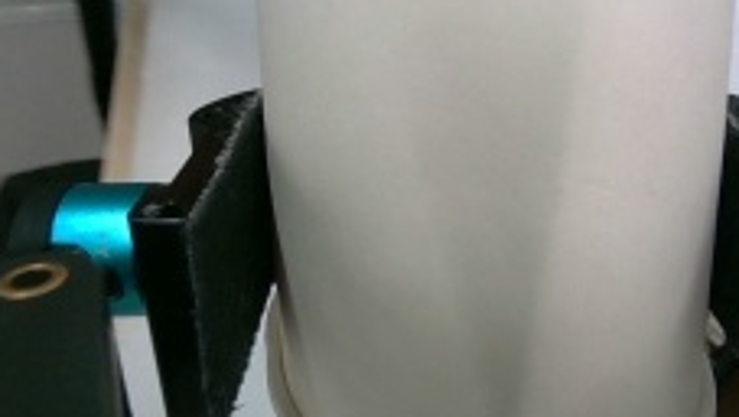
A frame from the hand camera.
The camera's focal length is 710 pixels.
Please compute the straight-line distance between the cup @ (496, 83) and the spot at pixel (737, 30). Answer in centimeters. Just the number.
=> 27.5
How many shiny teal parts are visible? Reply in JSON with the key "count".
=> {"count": 1}
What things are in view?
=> A pale cup-like object, black gripper jaws, a shiny teal cylindrical part and a white surface behind them.
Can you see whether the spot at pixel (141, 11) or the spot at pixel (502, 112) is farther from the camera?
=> spot at pixel (141, 11)
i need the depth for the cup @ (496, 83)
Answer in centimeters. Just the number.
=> 7.2
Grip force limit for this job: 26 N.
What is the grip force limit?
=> 26 N
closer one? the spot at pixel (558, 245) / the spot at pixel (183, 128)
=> spot at pixel (558, 245)
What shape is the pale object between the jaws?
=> It is rounded like a cylinder, narrowing slightly toward the bottom.
